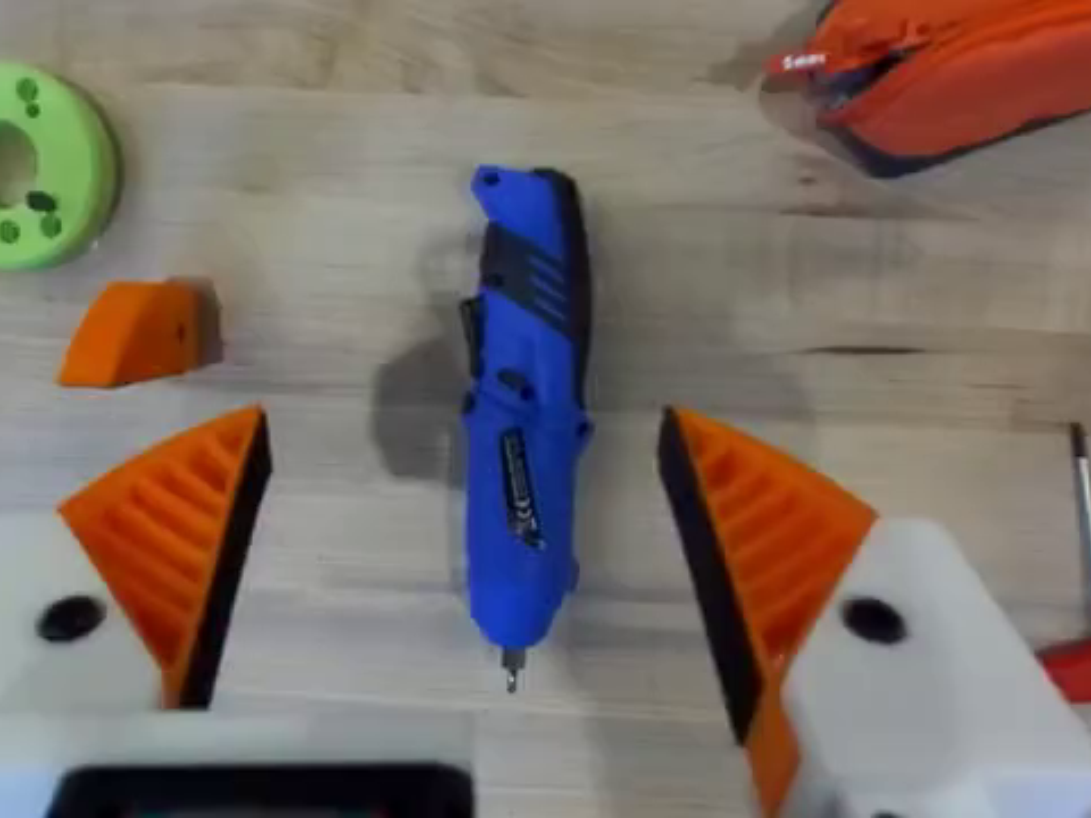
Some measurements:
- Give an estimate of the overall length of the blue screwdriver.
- Around 20.0 cm
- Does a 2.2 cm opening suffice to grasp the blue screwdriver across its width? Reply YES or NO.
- NO
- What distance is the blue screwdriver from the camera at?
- Around 33.8 cm
